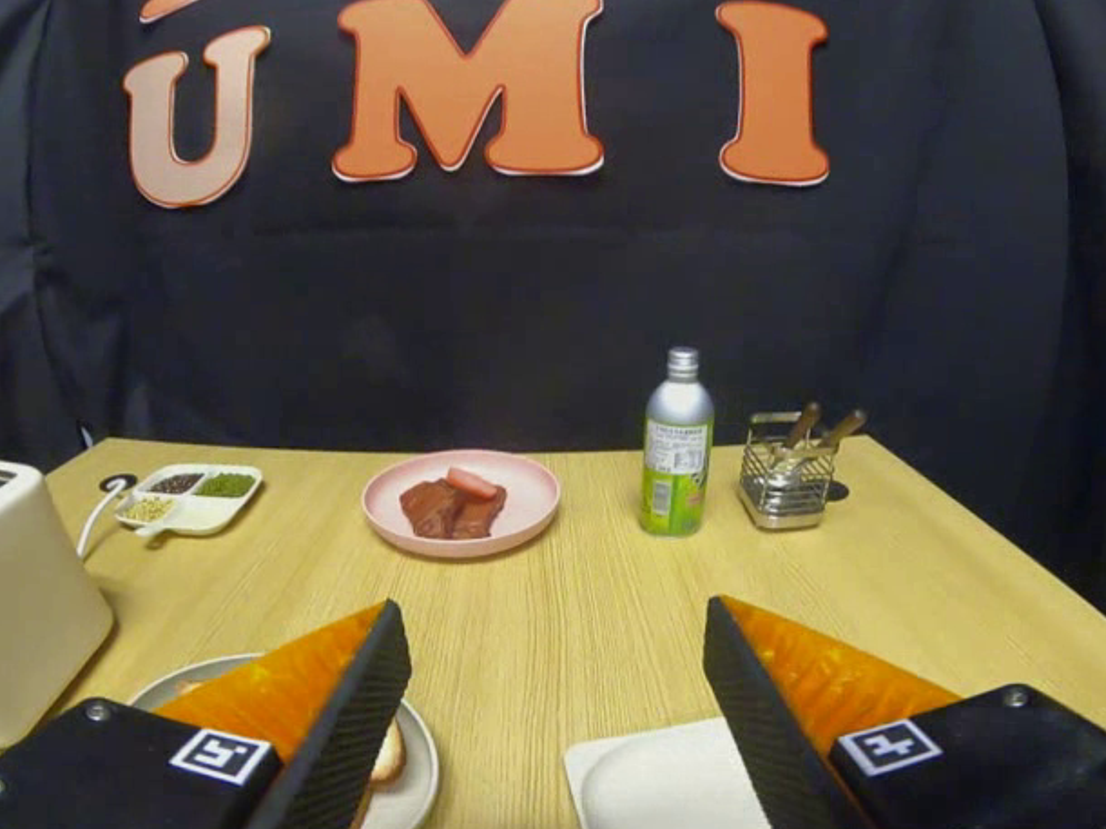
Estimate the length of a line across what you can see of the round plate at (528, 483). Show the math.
Actual span ≈ 20.1 cm
Edges: (363, 504), (557, 504)
Apparent span = 557 - 363 = 194 px
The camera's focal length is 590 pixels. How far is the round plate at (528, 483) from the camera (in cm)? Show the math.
Depth = focal length × actual span / apparent span = 590 × 20.1 / 194 = 61.1 cm
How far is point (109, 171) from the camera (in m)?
0.77
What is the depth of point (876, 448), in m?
0.71
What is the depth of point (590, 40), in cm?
66.8
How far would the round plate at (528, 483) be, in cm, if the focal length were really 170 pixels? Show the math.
Depth = focal length × actual span / apparent span = 170 × 20.1 / 194 = 17.6 cm
